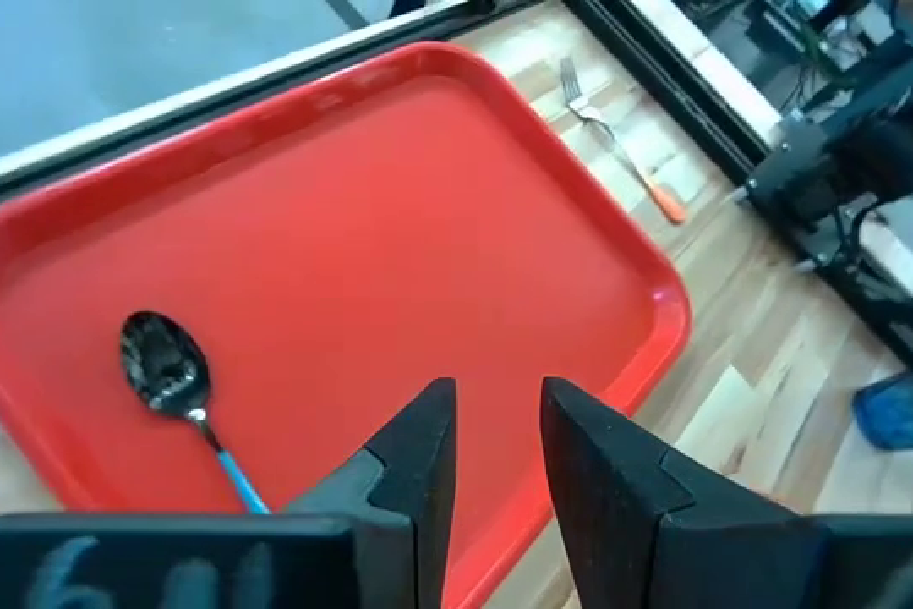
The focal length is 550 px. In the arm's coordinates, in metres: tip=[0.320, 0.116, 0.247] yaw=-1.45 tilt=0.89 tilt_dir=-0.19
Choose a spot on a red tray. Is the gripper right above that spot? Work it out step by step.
Red tray: pixel (386, 235)
Going straight down, the gripper lands at: (321, 531)
Gap right in the picture ≈ 0.024 m
Gap up in the picture ≈ 0.213 m
Picture right, in the arm's axes = (cos(yaw), sin(yaw)) = (cos(-1.45), sin(-1.45)) = (0.121, -0.993)
Picture up, in the arm's axes = (-sin(yaw), cos(yaw)) = (0.993, 0.121)
Move = gap right × picture right + gap up × picture up = 0.024 × (0.121, -0.993) + 0.213 × (0.993, 0.121) = (0.214, 0.002) m
New position = tip + move = (0.320, 0.116) + (0.214, 0.002) = (0.534, 0.118) m
Distance to move = √(0.214² + 0.002²) = 0.214 m
Lined up (within 0.02 m)? 0.214 ≥ 0.02, so no
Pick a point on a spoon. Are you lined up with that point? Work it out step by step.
Spoon: pixel (164, 362)
Going straight down, the gripper lands at: (321, 531)
Gap right in the picture ≈ -0.101 m
Gap up in the picture ≈ 0.083 m
Picture right, in the arm's axes = (cos(yaw), sin(yaw)) = (cos(-1.45), sin(-1.45)) = (0.121, -0.993)
Picture up, in the arm's axes = (-sin(yaw), cos(yaw)) = (0.993, 0.121)
Move = gap right × picture right + gap up × picture up = -0.101 × (0.121, -0.993) + 0.083 × (0.993, 0.121) = (0.070, 0.110) m
New position = tip + move = (0.320, 0.116) + (0.070, 0.110) = (0.390, 0.226) m
Distance to move = √(0.070² + 0.110²) = 0.130 m
Lined up (within 0.02 m)? 0.130 ≥ 0.02, so no
